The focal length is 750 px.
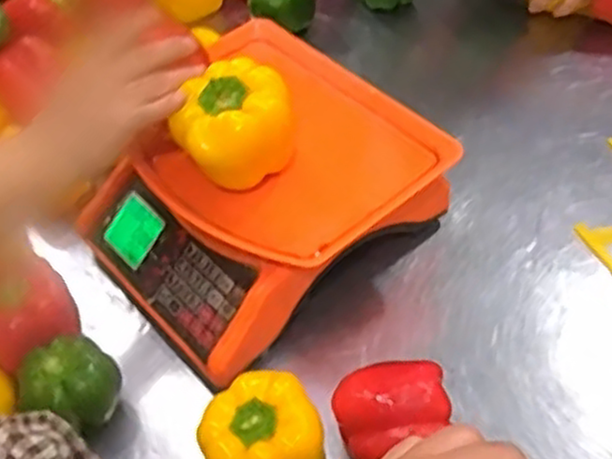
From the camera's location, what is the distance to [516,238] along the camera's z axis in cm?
73.9

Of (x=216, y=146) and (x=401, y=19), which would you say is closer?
(x=216, y=146)

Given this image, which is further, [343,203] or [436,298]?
[436,298]

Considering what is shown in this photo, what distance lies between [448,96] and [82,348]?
527mm

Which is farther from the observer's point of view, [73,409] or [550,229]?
[550,229]

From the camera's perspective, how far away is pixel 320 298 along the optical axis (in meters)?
0.717

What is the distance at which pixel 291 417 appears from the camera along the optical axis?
0.530 m

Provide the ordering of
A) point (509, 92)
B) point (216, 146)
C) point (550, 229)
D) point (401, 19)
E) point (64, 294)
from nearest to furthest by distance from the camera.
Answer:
point (216, 146) < point (64, 294) < point (550, 229) < point (509, 92) < point (401, 19)

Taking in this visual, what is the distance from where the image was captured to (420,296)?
70.0 centimetres

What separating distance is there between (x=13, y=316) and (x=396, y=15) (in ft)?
2.177

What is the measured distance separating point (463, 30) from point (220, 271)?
546 mm

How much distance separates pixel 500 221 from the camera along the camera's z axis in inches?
29.72

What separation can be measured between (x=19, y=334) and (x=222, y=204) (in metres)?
0.200

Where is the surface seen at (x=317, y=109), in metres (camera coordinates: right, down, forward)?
(0.011, -0.114, 0.704)

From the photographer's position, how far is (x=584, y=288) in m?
0.696

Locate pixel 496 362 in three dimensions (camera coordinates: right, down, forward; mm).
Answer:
(166, 116, 652)

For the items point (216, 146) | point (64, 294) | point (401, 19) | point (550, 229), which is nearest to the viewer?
point (216, 146)

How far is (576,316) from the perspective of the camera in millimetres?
676

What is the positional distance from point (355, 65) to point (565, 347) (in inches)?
17.68

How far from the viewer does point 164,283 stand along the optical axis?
2.235 ft

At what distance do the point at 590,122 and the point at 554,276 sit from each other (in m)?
0.233

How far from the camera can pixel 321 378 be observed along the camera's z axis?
0.649m

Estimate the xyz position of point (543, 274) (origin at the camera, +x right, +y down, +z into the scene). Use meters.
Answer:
(0.226, 0.043, 0.710)
